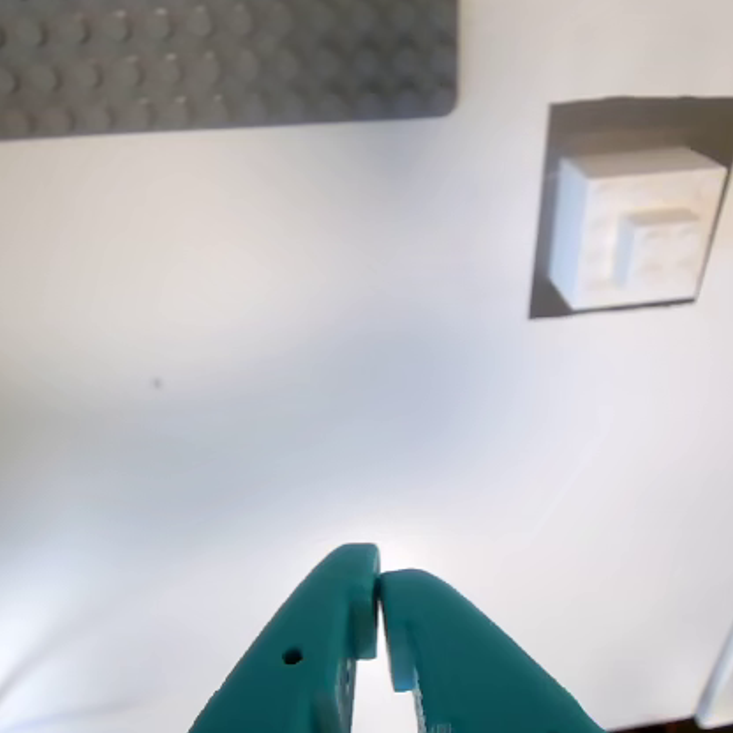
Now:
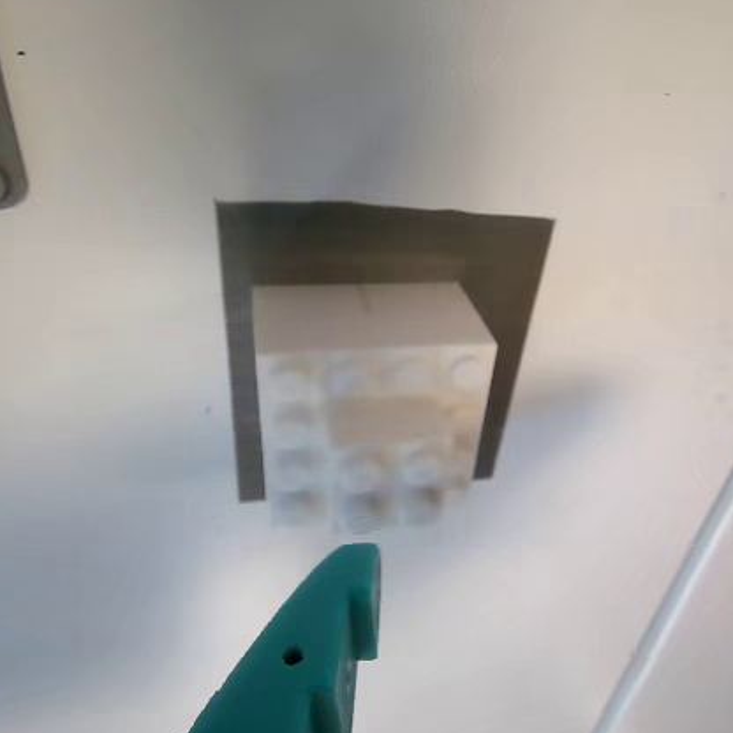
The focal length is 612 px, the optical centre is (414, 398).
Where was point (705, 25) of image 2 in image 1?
out of view
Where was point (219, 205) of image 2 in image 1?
[552, 105]
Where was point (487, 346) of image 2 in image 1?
[724, 170]
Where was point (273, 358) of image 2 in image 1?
[599, 184]
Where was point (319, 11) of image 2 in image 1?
out of view
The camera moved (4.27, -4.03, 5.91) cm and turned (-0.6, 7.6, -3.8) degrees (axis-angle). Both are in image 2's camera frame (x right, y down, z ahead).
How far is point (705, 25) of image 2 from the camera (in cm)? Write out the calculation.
Match in image 1: out of view, so can't triangulate
Estimated depth ≈ 8.4 cm
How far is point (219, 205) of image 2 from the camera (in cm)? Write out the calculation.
Match in image 1: (552, 105)
Lens distortion: small
Corrected for the turn = (552, 105) rotated by (0.6, -7.6, 3.8) degrees = (488, 111)
Shift in x = 488 − 219 = 269 px
Pixels from centre = 488 − 414 = 74 px
Depth = (focal length × move right − pixels from centre × move ahead) / shift = (612 × 4.27 − 74 × 5.91) / 269 = (2613.24 − 437.34) / 269 = 2175.9 / 269 = 8.1 cm
